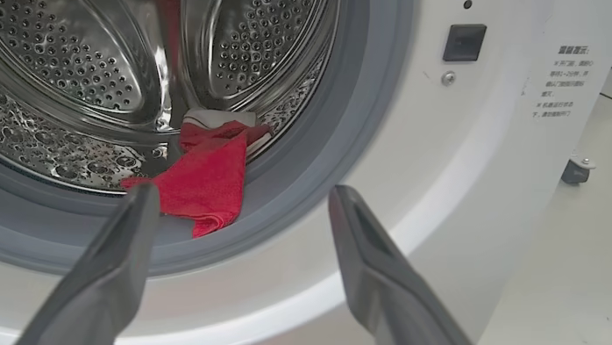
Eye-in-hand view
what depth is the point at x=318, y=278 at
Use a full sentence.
Measured from the camera, the point at x=318, y=278 is 0.316m away.

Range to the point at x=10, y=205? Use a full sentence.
From the viewpoint of this photo, the point at x=10, y=205 is 0.247m away.

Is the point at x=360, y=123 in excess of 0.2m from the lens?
Yes

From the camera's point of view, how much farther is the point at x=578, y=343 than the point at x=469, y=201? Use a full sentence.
In this image, the point at x=578, y=343 is behind the point at x=469, y=201 by roughly 0.390m.

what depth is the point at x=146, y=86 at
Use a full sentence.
The point at x=146, y=86 appears at a camera distance of 0.587m.

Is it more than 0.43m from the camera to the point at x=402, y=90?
No

